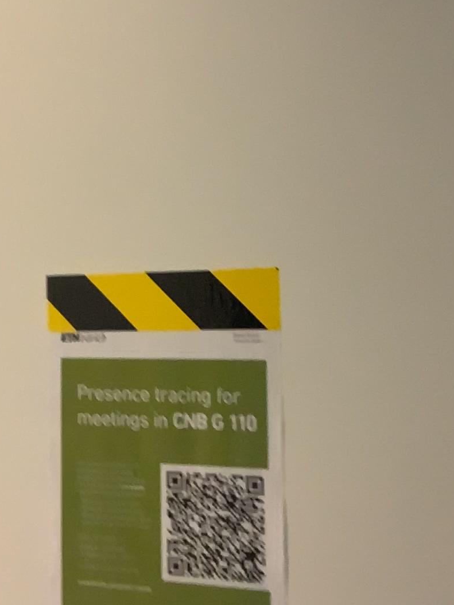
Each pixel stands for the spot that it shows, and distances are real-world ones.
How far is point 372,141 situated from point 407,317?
0.14m

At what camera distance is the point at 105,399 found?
777 millimetres

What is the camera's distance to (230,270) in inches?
29.0

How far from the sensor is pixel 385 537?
27.7 inches

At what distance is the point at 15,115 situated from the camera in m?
0.80

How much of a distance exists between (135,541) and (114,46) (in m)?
0.42

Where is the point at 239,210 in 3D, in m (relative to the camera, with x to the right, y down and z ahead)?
(0.01, -0.07, 0.74)

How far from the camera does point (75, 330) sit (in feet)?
2.57

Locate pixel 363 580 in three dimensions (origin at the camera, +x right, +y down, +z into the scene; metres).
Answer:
(0.10, 0.21, 0.71)

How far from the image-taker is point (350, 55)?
0.71 m

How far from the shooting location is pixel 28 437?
31.6 inches

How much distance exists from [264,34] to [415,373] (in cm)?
29

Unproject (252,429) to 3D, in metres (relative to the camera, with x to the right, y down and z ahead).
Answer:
(0.02, 0.10, 0.74)

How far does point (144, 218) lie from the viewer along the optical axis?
0.77 meters

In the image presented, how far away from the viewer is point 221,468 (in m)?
0.75
